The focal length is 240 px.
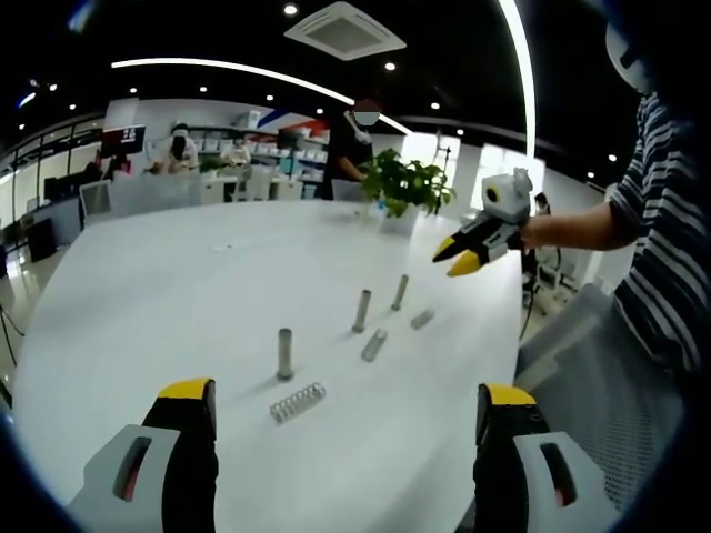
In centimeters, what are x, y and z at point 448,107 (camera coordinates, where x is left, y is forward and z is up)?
(-182.4, 335.4, 320.0)

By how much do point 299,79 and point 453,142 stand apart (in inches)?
134.48

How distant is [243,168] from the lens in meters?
2.466

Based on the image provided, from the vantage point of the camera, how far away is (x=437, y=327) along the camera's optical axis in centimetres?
34.2

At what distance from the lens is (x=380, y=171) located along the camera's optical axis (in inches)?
33.73

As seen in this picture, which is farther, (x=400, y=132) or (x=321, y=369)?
(x=400, y=132)

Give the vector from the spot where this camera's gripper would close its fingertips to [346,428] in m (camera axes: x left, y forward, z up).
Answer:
(0.009, 0.057, -0.073)

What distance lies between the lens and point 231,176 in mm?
2487

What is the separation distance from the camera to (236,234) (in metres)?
0.577

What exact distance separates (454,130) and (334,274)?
5.242 meters

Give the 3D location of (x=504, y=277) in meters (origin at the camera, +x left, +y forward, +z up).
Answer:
(-0.504, 0.660, -0.005)

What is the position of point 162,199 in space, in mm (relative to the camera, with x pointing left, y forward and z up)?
(889, 796, 358)

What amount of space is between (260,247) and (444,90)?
424.9 cm

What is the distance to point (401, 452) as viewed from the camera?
0.154 m

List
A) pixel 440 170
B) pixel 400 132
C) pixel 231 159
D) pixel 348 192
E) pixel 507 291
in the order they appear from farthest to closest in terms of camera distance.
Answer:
1. pixel 400 132
2. pixel 231 159
3. pixel 348 192
4. pixel 440 170
5. pixel 507 291

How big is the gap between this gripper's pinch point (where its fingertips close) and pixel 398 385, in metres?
0.133

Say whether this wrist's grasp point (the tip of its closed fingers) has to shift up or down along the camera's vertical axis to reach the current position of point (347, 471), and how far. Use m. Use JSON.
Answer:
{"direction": "down", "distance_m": 0.091}

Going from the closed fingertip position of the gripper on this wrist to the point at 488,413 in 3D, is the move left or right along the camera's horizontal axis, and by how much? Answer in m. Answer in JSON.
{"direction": "right", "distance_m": 0.050}

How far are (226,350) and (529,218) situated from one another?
454 millimetres

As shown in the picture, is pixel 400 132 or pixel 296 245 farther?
pixel 400 132

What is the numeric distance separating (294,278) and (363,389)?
25.1cm

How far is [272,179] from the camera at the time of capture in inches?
109.54

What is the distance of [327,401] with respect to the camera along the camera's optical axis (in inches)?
7.72

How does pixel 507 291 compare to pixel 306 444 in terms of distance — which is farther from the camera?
pixel 507 291

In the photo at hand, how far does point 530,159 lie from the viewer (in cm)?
316.1

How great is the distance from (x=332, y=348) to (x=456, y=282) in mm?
385

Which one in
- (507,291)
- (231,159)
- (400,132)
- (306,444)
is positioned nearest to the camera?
(306,444)
